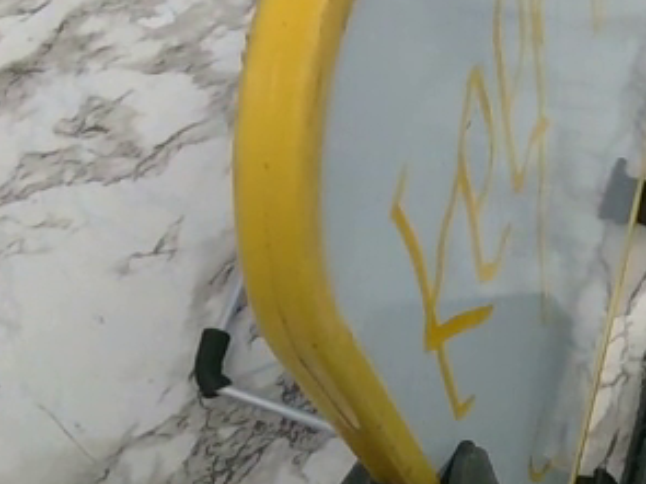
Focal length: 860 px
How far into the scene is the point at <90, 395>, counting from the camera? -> In this image, the depth of the point at <90, 395> is roughly 0.331 meters.
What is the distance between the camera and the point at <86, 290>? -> Seen from the camera, the point at <86, 290> lies at a depth of 0.349 meters.
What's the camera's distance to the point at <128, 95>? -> The point at <128, 95> appears at a camera distance of 0.390 meters.
